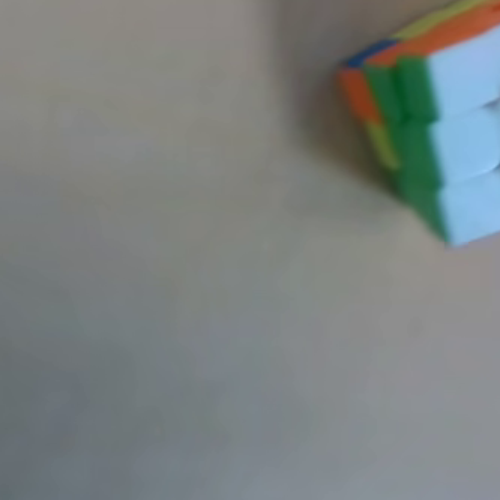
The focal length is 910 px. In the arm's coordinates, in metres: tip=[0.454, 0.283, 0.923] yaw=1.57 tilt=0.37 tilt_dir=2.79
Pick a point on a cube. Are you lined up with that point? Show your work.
Cube: pixel (491, 105)
Going straight down, the gripper lands at: (96, 270)
Offset right in the picture ≈ 0.101 m
Offset up in the picture ≈ 0.047 m
Picture right, in the arm's axes = (cos(yaw), sin(yaw)) = (cos(1.57), sin(1.57)) = (0.001, 1.000)
Picture up, in the arm's axes = (-sin(yaw), cos(yaw)) = (-1.000, 0.001)
Move = offset right · picture right + offset up · picture up = 0.101 · (0.001, 1.000) + 0.047 · (-1.000, 0.001) = (-0.047, 0.101) m
New position = tip + move = (0.454, 0.283) + (-0.047, 0.101) = (0.407, 0.384) m
Length of the move = √((-0.047)² + 0.101²) = 0.111 m
Lined up (within 0.02 m)? 0.111 ≥ 0.02, so no
